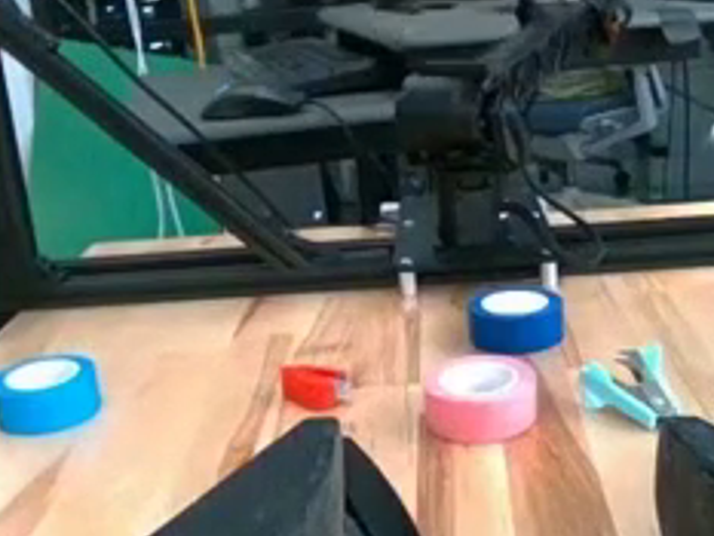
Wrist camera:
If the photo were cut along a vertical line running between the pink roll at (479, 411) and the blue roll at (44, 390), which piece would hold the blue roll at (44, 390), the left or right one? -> left
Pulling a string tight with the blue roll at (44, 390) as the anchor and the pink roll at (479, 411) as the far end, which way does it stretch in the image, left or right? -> right
